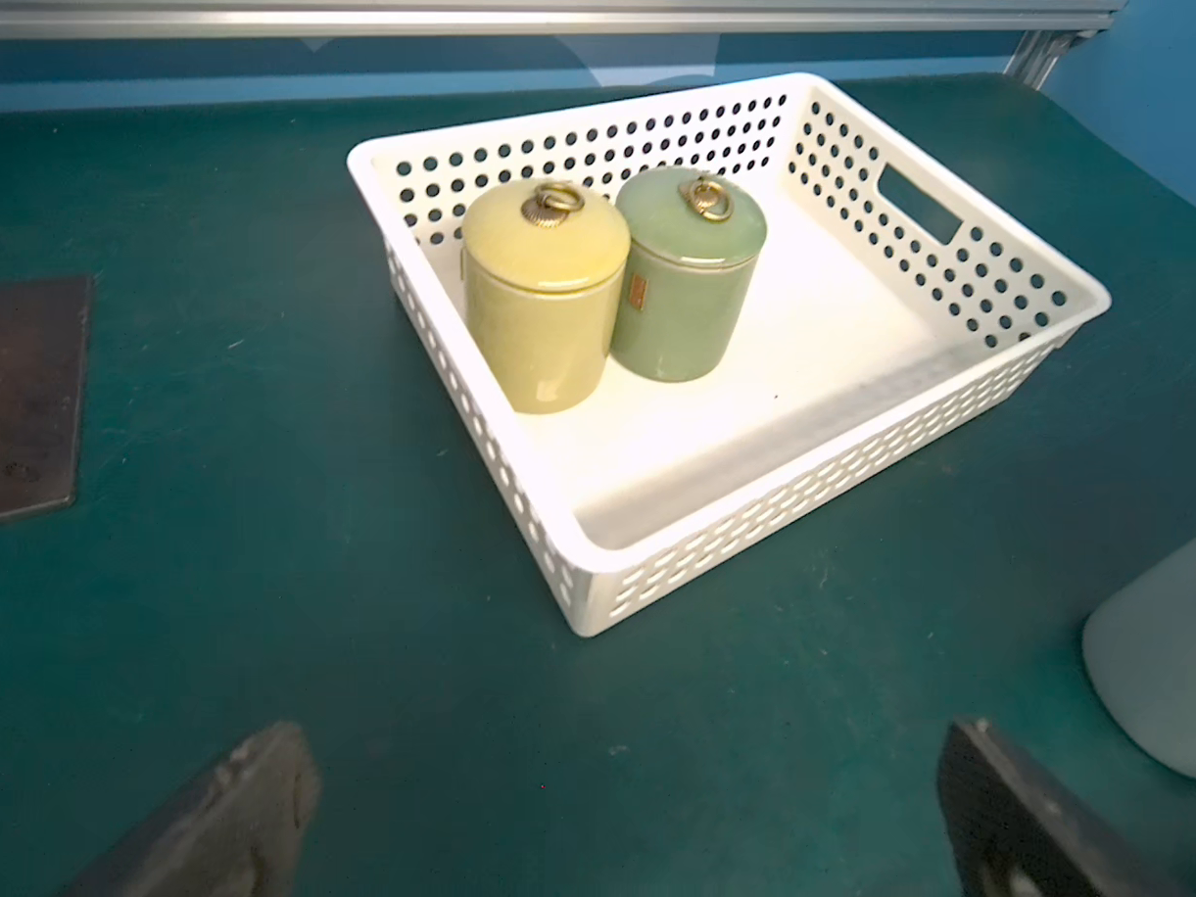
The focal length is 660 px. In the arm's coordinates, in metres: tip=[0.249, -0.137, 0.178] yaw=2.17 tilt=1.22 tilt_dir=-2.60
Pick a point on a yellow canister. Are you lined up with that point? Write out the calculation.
Yellow canister: pixel (545, 236)
Going straight down, the gripper lands at: (550, 892)
Offset right in the picture ≈ -0.025 m
Offset up in the picture ≈ 0.205 m
Picture right, in the arm's axes = (cos(yaw), sin(yaw)) = (cos(2.17), sin(2.17)) = (-0.564, 0.826)
Picture up, in the arm's axes = (-sin(yaw), cos(yaw)) = (-0.826, -0.564)
Move = offset right × picture right + offset up × picture up = -0.025 × (-0.564, 0.826) + 0.205 × (-0.826, -0.564) = (-0.155, -0.136) m
Target = tip + move = (0.249, -0.137) + (-0.155, -0.136) = (0.094, -0.273) m
Length of the move = √((-0.155)² + (-0.136)²) = 0.206 m
Lined up (within 0.02 m)? 0.206 ≥ 0.02, so no
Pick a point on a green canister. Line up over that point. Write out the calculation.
Green canister: pixel (694, 220)
Going straight down, the gripper lands at: (550, 892)
Offset right in the picture ≈ 0.045 m
Offset up in the picture ≈ 0.232 m
Picture right, in the arm's axes = (cos(yaw), sin(yaw)) = (cos(2.17), sin(2.17)) = (-0.564, 0.826)
Picture up, in the arm's axes = (-sin(yaw), cos(yaw)) = (-0.826, -0.564)
Move = offset right × picture right + offset up × picture up = 0.045 × (-0.564, 0.826) + 0.232 × (-0.826, -0.564) = (-0.217, -0.094) m
Target = tip + move = (0.249, -0.137) + (-0.217, -0.094) = (0.032, -0.231) m
Length of the move = √((-0.217)² + (-0.094)²) = 0.236 m
Already lined up (within 0.02 m)? 0.236 ≥ 0.02, so no
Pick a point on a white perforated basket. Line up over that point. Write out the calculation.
White perforated basket: pixel (897, 326)
Going straight down, the gripper lands at: (550, 892)
Offset right in the picture ≈ 0.202 m
Offset up in the picture ≈ 0.276 m
Picture right, in the arm's axes = (cos(yaw), sin(yaw)) = (cos(2.17), sin(2.17)) = (-0.564, 0.826)
Picture up, in the arm's axes = (-sin(yaw), cos(yaw)) = (-0.826, -0.564)
Move = offset right × picture right + offset up × picture up = 0.202 × (-0.564, 0.826) + 0.276 × (-0.826, -0.564) = (-0.342, 0.011) m
Target = tip + move = (0.249, -0.137) + (-0.342, 0.011) = (-0.093, -0.126) m
Length of the move = √((-0.342)² + 0.011²) = 0.342 m
Already lined up (within 0.02 m)? 0.342 ≥ 0.02, so no
